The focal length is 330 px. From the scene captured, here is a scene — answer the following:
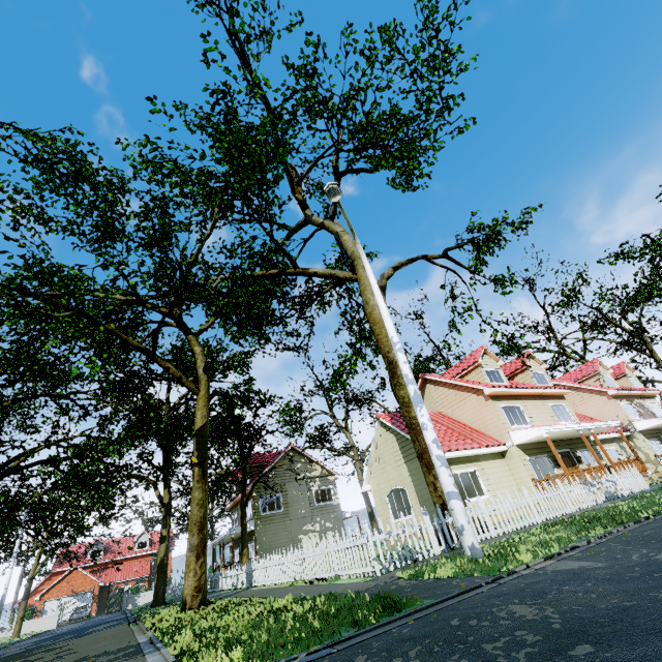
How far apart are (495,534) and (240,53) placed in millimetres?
26386

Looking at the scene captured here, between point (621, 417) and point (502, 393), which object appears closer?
point (502, 393)

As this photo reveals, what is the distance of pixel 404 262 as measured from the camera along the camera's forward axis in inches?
773

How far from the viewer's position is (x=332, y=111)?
18375 mm

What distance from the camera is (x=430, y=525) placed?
9.05 m

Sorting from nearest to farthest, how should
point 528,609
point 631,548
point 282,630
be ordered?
1. point 528,609
2. point 282,630
3. point 631,548

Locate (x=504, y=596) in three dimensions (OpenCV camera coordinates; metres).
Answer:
(1.91, 2.93, 3.66)

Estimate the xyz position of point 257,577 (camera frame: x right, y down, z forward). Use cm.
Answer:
(-329, 1098, 1473)

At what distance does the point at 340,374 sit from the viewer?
22.7 m

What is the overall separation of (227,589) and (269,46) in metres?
28.3

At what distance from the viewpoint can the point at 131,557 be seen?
50.7 m

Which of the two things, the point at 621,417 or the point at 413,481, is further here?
the point at 621,417

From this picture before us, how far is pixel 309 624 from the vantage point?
413 cm

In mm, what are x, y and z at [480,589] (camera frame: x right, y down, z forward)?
(1947, 3362, 4312)

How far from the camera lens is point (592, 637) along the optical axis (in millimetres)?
2127

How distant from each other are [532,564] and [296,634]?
360 cm

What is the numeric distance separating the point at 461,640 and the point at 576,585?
161 centimetres

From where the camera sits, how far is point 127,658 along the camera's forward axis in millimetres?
5742

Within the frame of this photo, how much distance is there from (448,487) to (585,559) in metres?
2.38

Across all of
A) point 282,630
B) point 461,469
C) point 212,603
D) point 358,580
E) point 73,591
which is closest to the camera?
point 282,630

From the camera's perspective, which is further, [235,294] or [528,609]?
[235,294]

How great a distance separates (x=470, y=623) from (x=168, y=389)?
32321mm

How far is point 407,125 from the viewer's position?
19.9 meters
